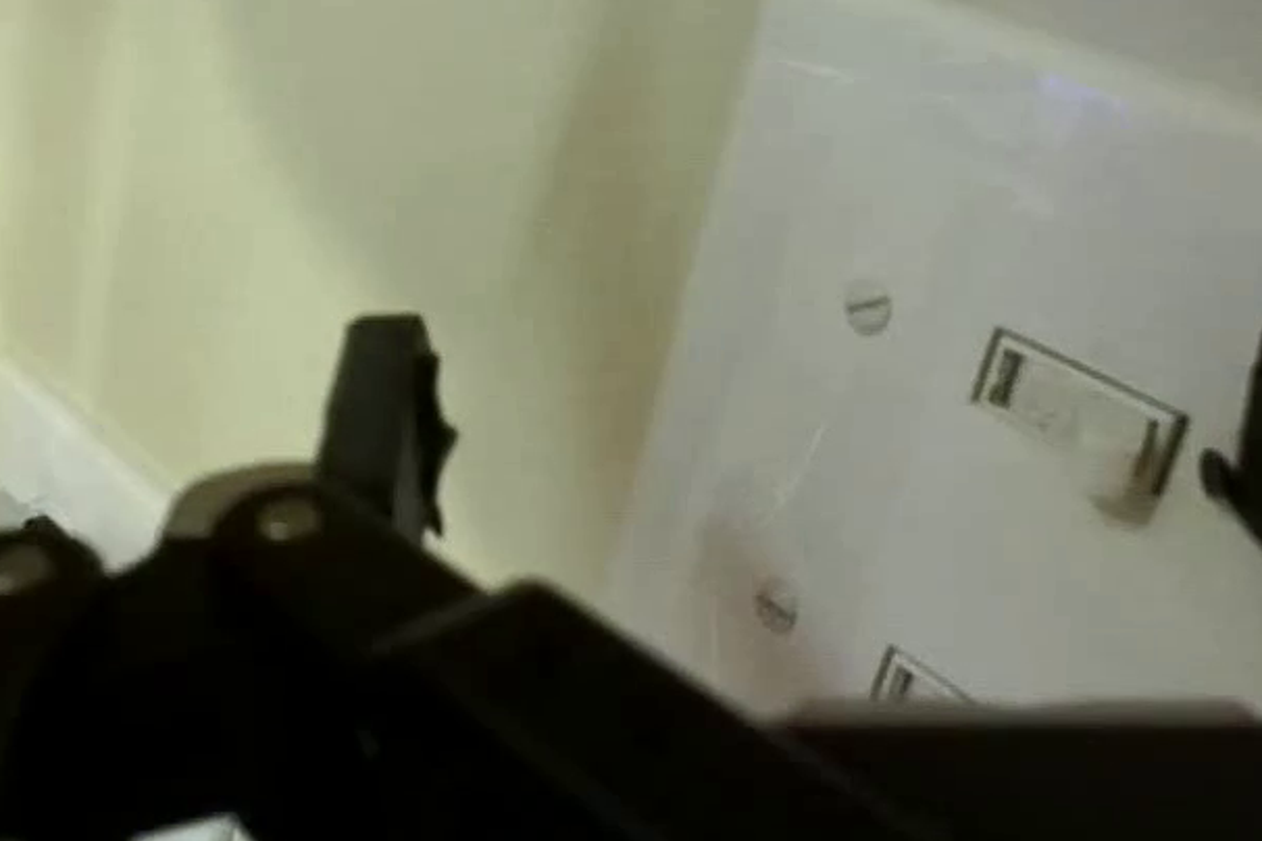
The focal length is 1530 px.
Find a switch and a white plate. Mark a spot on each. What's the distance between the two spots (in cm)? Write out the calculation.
Switch: pixel (1081, 417), depth ≈ 17.9 cm
White plate: pixel (1221, 227), depth ≈ 16.6 cm
Difference in the image plane ≈ 2.4 cm
Depth difference = 17.9 − 16.6 = 1.3 cm
Total distance = √(difference in the image plane² + depth difference²) = √(2.4² + 1.3²) = 2.7 cm
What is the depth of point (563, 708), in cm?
8.7
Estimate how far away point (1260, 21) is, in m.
0.162
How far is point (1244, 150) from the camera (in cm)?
16.3
